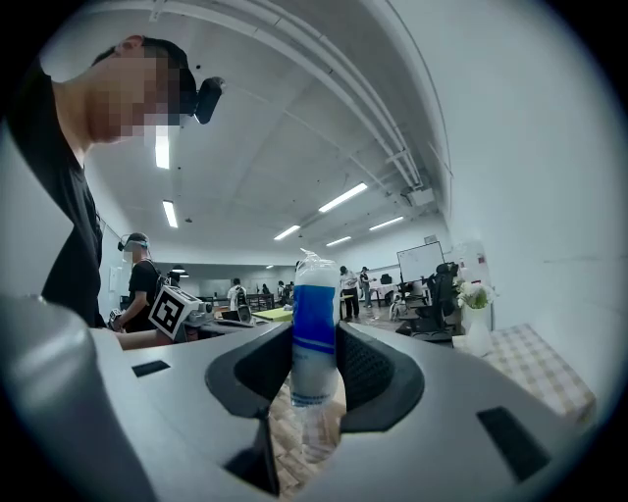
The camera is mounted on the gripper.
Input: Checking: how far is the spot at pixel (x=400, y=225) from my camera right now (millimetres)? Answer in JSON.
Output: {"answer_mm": 5404}
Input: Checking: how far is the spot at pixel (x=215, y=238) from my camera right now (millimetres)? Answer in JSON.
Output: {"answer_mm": 4435}
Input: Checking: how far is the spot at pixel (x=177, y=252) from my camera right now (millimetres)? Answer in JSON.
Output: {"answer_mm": 3627}
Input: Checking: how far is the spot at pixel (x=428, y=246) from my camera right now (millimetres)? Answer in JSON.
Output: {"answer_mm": 3386}
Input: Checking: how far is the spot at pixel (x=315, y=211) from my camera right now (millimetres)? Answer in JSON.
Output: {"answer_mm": 5048}
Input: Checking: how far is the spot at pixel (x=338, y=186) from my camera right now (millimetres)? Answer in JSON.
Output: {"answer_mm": 3850}
